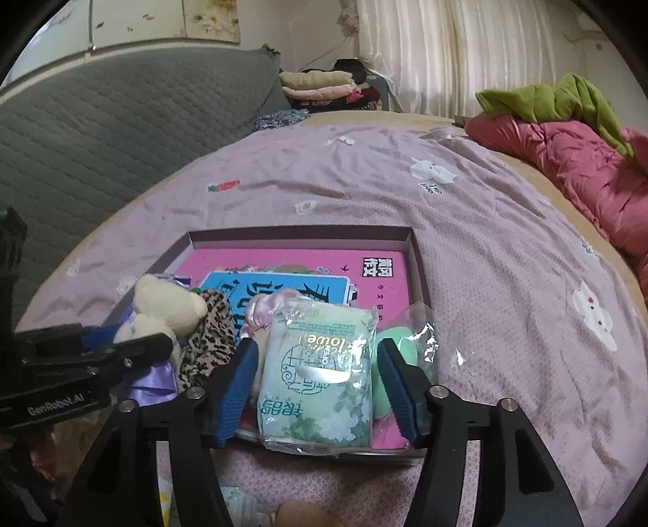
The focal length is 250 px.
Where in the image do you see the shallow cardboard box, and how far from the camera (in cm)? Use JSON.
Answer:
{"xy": [417, 260], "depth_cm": 22.1}

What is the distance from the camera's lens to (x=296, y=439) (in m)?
0.093

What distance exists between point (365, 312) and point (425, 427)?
7.2cm

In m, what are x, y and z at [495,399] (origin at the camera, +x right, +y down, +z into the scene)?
(0.128, 0.088, 0.133)

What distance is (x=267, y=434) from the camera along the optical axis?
0.093 meters

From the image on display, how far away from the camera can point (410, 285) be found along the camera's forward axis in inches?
8.86

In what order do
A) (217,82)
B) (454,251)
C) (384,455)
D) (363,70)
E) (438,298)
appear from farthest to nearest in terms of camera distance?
(363,70) > (217,82) > (454,251) > (438,298) > (384,455)

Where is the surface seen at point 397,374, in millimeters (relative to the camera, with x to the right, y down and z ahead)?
(29, 37, 86)

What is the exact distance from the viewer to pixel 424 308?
0.502 ft

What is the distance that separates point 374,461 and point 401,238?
0.223 meters

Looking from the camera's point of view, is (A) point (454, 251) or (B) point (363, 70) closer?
(A) point (454, 251)

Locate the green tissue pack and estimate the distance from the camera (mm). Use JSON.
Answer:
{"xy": [318, 373], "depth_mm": 105}

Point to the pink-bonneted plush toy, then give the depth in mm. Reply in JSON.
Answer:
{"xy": [263, 312], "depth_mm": 175}

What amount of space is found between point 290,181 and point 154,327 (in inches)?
13.80

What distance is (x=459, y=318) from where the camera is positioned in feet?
0.624

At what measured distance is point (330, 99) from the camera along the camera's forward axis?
1422 mm

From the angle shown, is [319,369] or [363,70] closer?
[319,369]

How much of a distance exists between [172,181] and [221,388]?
0.712 meters

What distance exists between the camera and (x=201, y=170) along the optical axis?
0.599 metres

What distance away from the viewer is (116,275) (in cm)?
29.8
